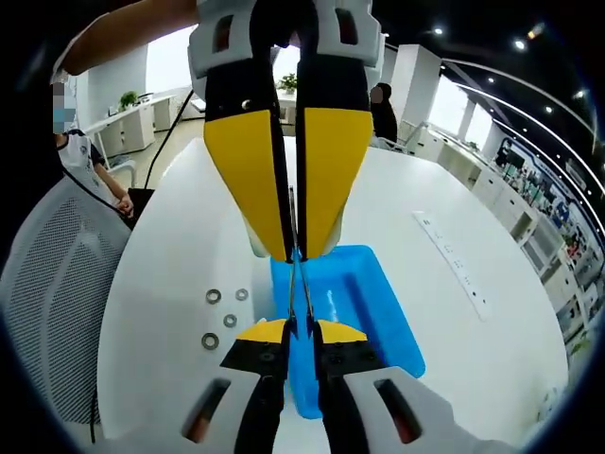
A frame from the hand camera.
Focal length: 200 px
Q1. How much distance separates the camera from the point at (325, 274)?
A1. about 251 millimetres

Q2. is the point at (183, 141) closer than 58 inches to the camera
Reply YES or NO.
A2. NO

